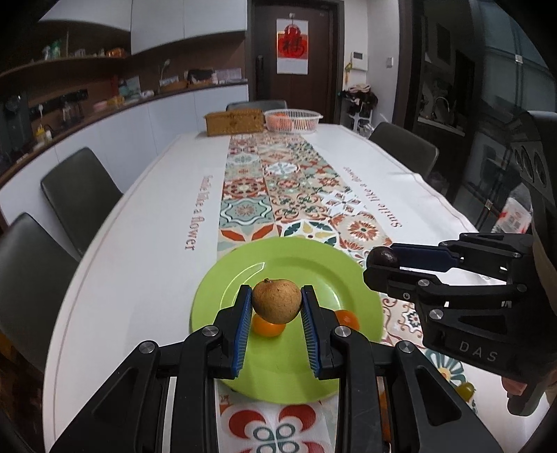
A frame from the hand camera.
To pick up the tan round fruit located at 275,299, how wide is it across?
Options: 25 mm | 52 mm
Answer:
25 mm
Tell me the distance from the camera to the tan round fruit located at 275,299.
Options: 216 mm | 48 mm | 102 mm | 23 mm
Answer:
102 mm
What is the distance between the camera and the green plate located at 275,373?
Options: 177 mm | 96 mm
Answer:
177 mm
